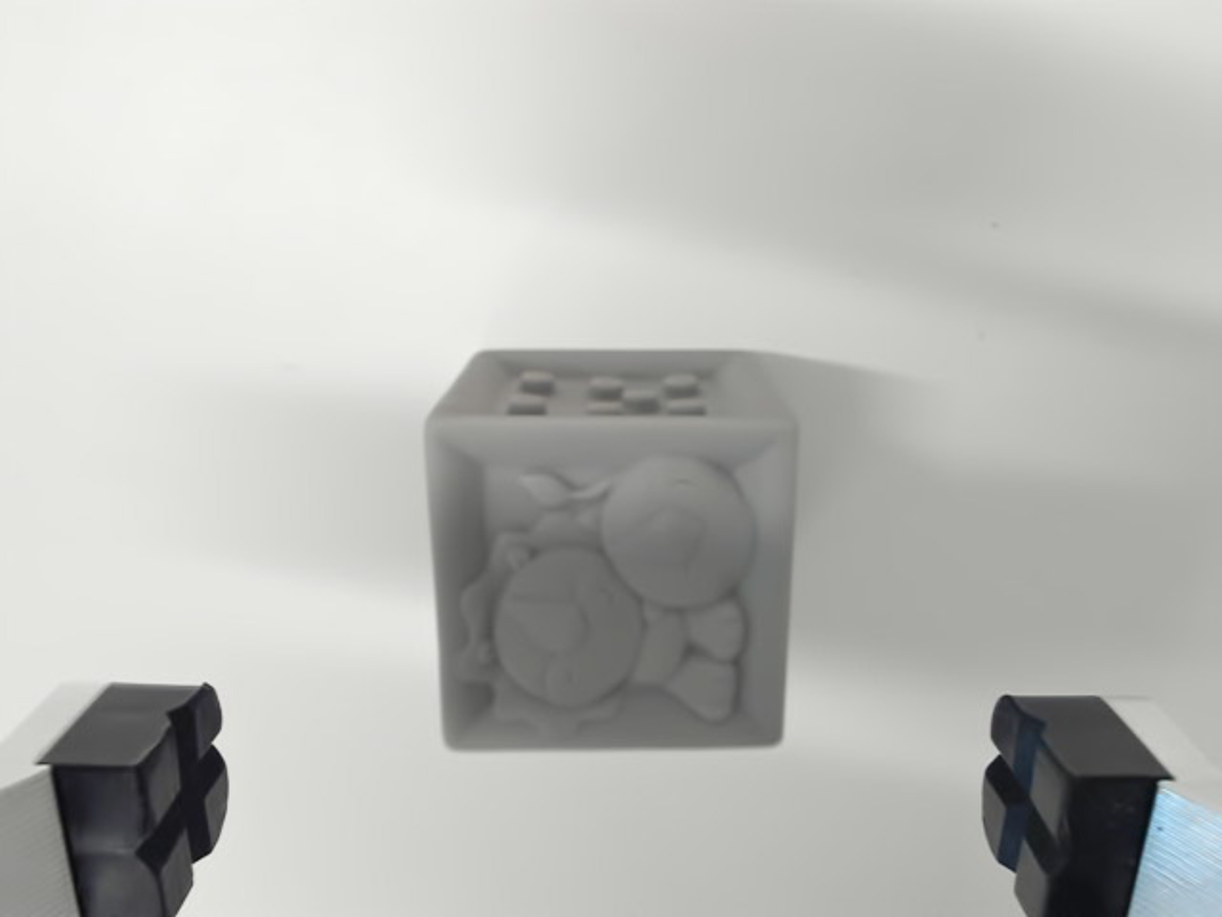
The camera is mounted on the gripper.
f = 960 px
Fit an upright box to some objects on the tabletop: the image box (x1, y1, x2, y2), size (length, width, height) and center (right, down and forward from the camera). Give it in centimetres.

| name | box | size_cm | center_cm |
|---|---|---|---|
| gray rubber block | [426, 352, 798, 749] | [5.4, 5.3, 5.3] | [0.1, 1.2, 16.9] |

